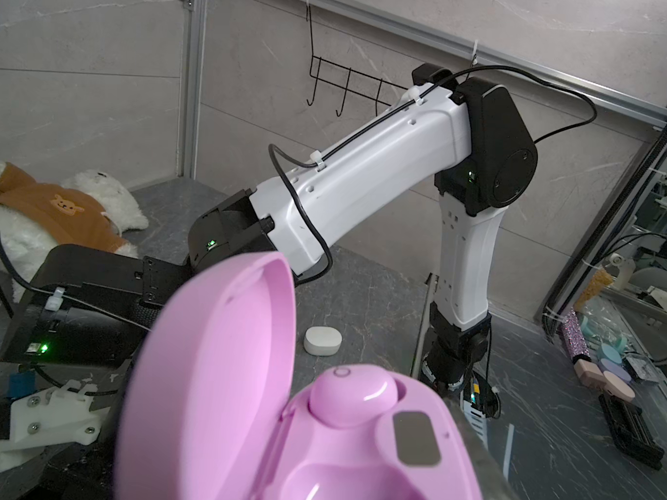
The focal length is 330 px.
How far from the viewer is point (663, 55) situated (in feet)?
1.653

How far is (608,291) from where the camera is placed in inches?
38.49

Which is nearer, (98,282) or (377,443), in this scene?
(377,443)

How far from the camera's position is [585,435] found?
1.696 feet

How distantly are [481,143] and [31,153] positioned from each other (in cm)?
75.3

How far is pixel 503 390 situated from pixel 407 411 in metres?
0.603

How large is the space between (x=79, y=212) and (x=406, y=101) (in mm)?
531

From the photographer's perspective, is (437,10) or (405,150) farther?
(437,10)

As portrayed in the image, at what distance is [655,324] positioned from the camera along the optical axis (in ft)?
3.154

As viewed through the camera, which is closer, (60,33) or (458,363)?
(458,363)

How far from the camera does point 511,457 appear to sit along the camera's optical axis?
1.503 feet

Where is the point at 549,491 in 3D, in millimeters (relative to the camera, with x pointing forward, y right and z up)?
(430, 298, -309)

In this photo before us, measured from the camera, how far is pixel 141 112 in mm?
792

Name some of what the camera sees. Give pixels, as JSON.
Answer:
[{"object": "open charging case", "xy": [216, 390]}]

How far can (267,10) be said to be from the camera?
739 mm

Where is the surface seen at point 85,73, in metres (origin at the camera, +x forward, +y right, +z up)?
(0.657, -0.458, 0.309)

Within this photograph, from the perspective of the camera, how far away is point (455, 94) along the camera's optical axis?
248mm

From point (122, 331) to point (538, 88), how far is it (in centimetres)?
74.2
